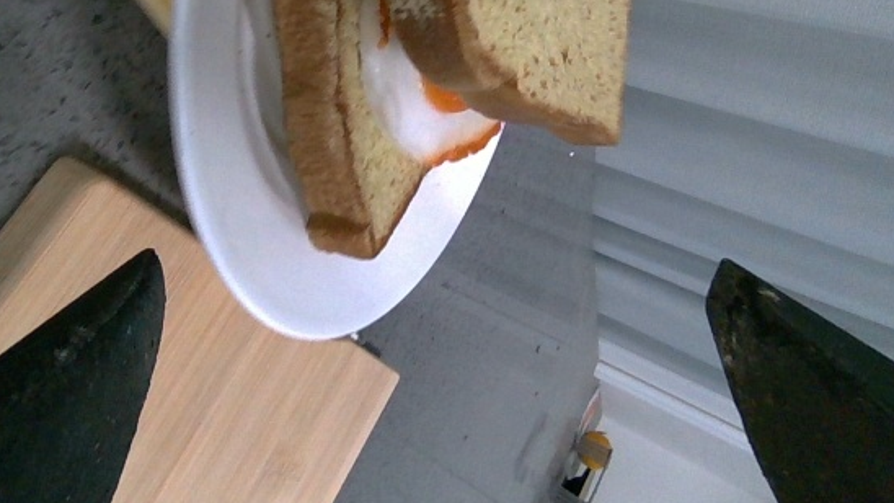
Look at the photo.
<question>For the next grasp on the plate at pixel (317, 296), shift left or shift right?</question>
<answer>Left</answer>
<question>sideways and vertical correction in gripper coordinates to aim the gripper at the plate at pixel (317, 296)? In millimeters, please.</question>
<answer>Left: 26 millimeters, down: 62 millimeters</answer>
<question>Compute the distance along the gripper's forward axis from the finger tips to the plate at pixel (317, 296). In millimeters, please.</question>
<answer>65 millimeters</answer>
